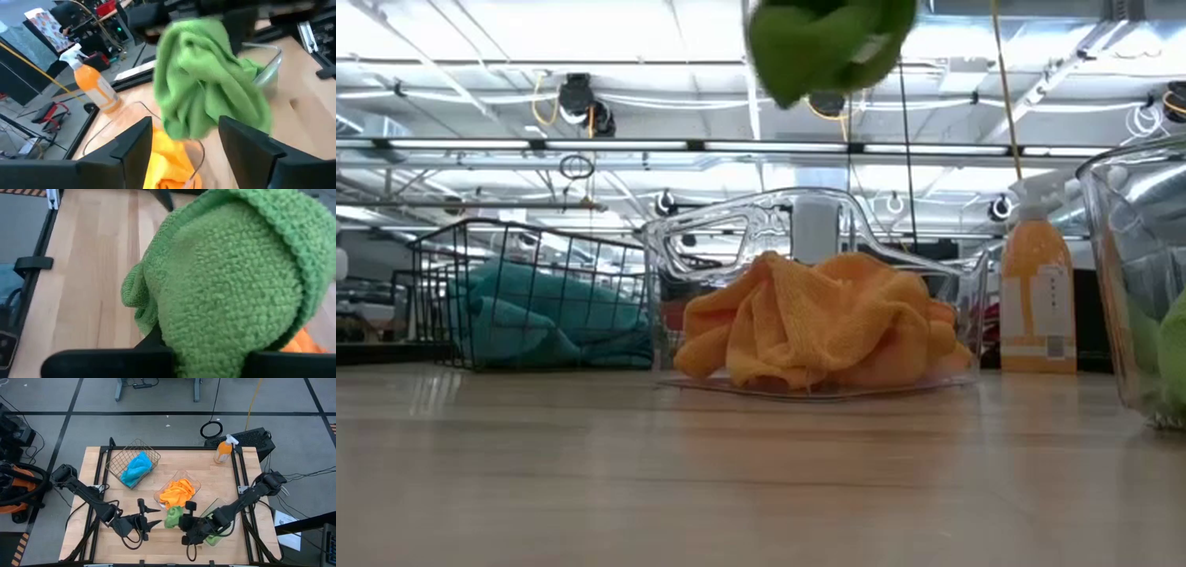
TCP delta to the cloth at x=210, y=90: right by 0.020 m, up by 0.017 m, forward by 0.022 m
